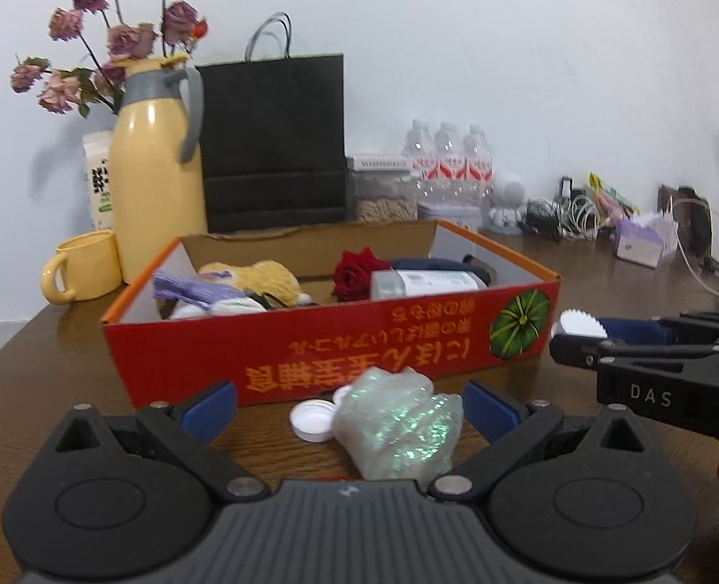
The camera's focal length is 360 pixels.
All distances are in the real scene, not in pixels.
Straight-line distance, the spot at (309,468) to the spot at (128,354): 12.8 cm.
Of the spot at (447,18) and the spot at (139,119), the more remote from the camera is the spot at (447,18).
The distance between the lens and the spot at (528,225) is 73.2 cm.
The nearer to the camera, of the spot at (297,334) and the spot at (468,496), is the spot at (468,496).
The range from the camera to the spot at (128,354) is 18.1 cm.
